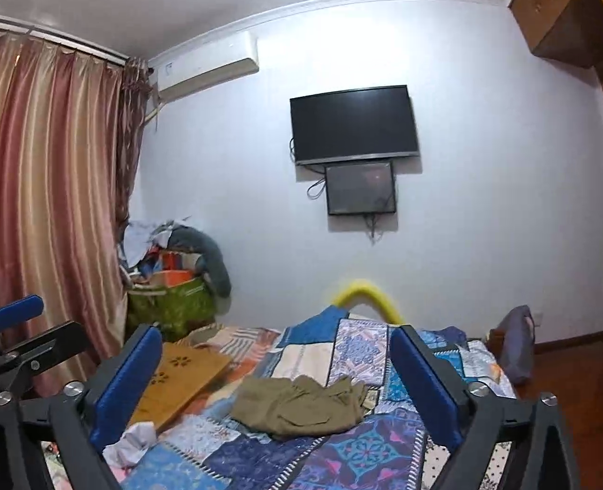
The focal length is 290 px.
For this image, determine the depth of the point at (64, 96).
127.7 cm
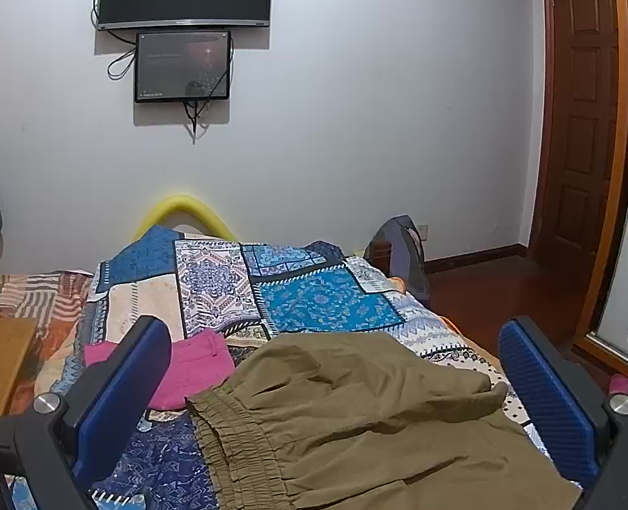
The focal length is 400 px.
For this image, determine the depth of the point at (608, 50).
150.7 cm
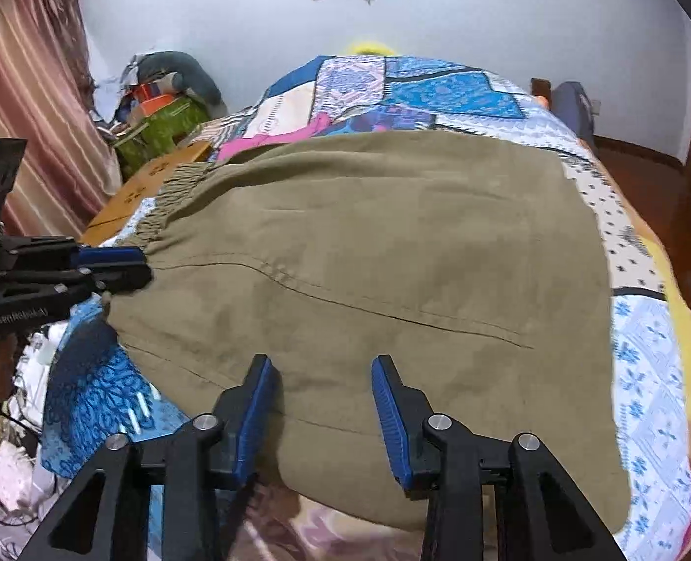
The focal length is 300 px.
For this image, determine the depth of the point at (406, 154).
25.2 cm
